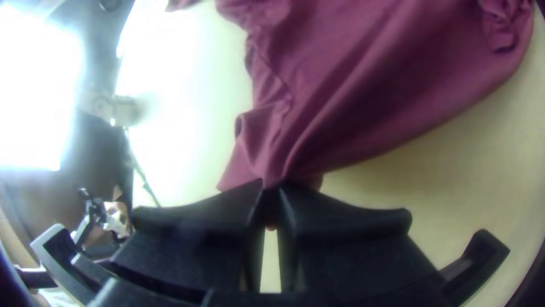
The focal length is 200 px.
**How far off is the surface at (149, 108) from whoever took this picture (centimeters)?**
I'd say 35 centimeters.

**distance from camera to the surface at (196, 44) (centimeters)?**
Estimated at 27 centimeters.

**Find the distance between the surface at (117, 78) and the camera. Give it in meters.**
Depth: 0.54 meters.

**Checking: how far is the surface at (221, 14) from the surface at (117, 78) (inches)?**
24 inches or so.

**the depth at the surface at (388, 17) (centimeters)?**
Approximately 12 centimeters.

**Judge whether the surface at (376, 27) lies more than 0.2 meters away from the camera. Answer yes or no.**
No.

